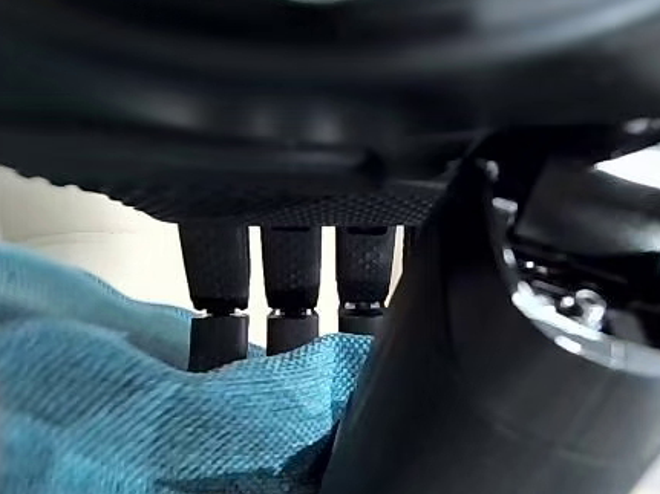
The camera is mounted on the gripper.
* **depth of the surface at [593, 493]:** 6 cm
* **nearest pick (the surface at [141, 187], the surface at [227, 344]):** the surface at [141, 187]
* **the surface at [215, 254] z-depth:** 12 cm
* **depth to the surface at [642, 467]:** 6 cm
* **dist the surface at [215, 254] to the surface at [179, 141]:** 6 cm
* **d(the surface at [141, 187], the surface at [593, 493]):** 8 cm
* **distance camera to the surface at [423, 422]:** 7 cm
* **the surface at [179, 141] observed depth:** 6 cm
